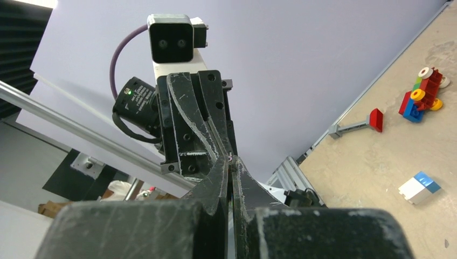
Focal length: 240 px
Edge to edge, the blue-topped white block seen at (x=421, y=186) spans 6.1 centimetres.
